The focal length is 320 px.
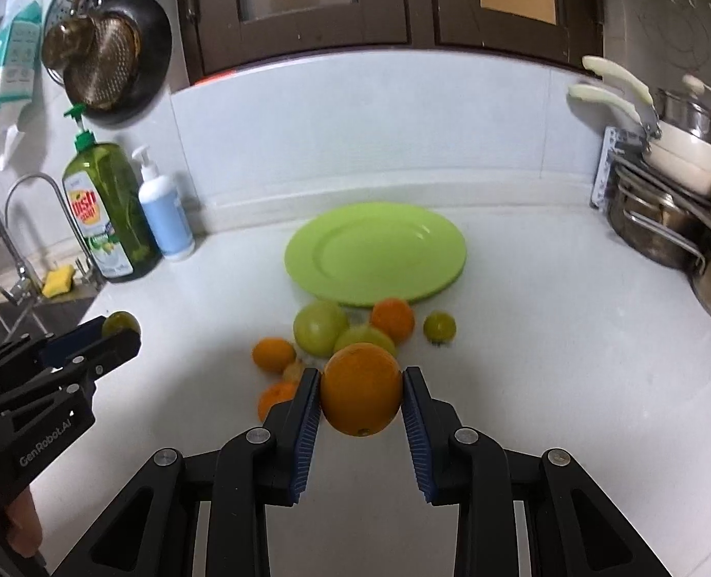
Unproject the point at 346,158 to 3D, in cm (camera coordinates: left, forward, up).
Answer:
(1.4, 45.4, 19.7)

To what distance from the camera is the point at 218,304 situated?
35.7 centimetres

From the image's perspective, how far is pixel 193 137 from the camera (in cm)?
41.0

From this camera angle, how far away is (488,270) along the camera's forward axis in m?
0.36

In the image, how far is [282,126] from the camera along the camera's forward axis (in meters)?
0.41

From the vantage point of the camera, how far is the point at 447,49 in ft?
1.28

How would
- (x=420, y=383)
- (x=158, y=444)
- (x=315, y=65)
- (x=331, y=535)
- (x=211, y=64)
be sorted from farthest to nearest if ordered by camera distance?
(x=211, y=64) > (x=315, y=65) > (x=158, y=444) > (x=331, y=535) > (x=420, y=383)

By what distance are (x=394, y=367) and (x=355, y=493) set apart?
0.14 meters

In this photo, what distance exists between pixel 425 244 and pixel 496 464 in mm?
352

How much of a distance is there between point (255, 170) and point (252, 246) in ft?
0.40

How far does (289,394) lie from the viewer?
0.704ft

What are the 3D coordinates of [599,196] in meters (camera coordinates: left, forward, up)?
(-0.456, 0.446, 0.174)

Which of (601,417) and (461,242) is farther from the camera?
(461,242)

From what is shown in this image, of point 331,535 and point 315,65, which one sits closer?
point 331,535

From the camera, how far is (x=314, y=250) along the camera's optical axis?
403 mm

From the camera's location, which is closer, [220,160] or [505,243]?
[505,243]

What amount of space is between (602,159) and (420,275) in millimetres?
430

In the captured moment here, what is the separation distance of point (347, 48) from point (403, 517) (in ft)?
1.89

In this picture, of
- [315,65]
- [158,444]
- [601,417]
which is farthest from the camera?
[315,65]

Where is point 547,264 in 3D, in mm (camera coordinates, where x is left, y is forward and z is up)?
(-250, 360, 32)

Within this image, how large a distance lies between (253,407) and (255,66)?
482 mm

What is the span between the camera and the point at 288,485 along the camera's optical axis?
0.07 m

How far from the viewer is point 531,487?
59mm
